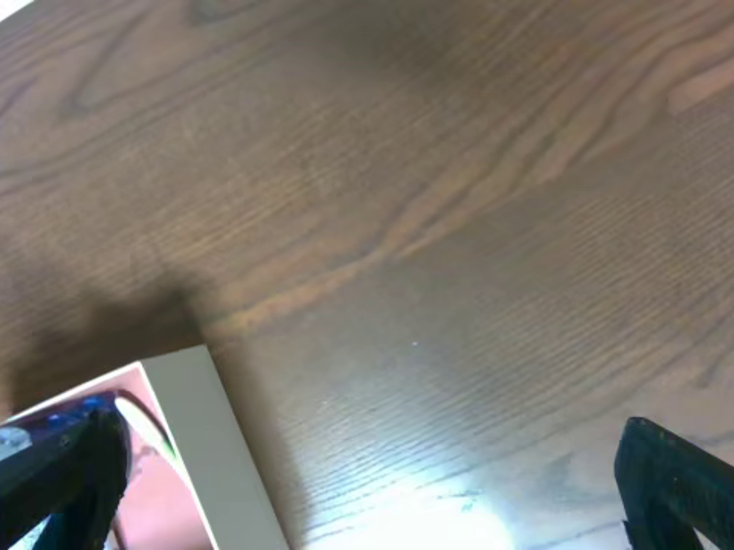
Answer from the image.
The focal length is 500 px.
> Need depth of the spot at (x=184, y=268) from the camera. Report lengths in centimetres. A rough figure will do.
40 cm, roughly.
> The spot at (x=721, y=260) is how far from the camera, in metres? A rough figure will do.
Close to 0.34 m.
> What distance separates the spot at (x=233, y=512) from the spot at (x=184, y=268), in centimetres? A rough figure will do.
~19 cm
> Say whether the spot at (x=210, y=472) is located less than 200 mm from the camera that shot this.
No.
